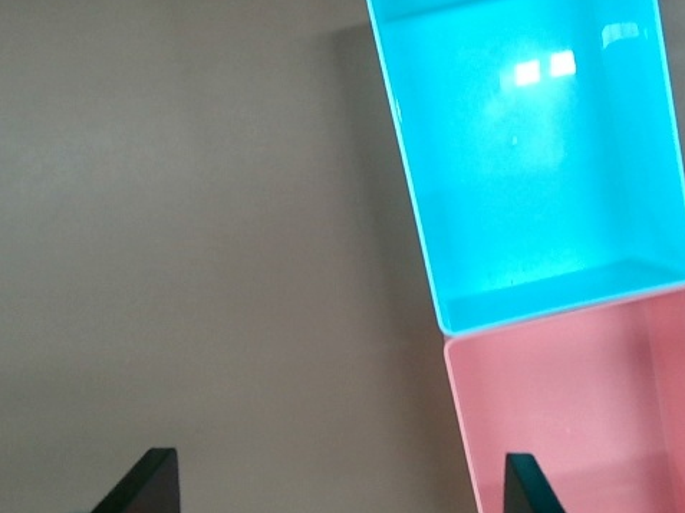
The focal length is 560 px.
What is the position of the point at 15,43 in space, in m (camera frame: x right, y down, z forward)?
(-0.334, -0.218, 0.592)

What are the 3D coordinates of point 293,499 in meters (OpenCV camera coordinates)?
(-0.055, 0.278, 0.636)

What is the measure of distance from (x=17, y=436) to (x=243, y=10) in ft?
1.736

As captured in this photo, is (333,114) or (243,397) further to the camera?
(243,397)

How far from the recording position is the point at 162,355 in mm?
624

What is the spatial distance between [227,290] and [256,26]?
0.276 metres

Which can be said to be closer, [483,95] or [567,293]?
[567,293]

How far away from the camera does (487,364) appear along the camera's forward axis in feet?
1.982

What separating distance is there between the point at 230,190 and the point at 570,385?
1.409ft

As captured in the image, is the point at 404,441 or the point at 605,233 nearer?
the point at 605,233

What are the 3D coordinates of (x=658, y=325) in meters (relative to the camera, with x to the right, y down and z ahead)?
(0.337, 0.074, 0.566)

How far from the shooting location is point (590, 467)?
61.2 cm

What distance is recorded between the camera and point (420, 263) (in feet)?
1.947

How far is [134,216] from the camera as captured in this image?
0.607 m

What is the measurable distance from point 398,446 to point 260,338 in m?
0.196

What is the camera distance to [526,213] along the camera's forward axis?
0.582 meters

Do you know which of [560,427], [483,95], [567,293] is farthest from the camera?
[560,427]

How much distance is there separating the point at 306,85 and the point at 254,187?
0.118 m

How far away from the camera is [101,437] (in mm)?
641

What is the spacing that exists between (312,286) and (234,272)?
85 millimetres

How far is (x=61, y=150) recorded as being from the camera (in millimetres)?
603

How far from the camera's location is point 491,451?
0.617 meters

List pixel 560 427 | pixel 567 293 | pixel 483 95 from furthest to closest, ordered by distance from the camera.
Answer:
pixel 560 427
pixel 483 95
pixel 567 293
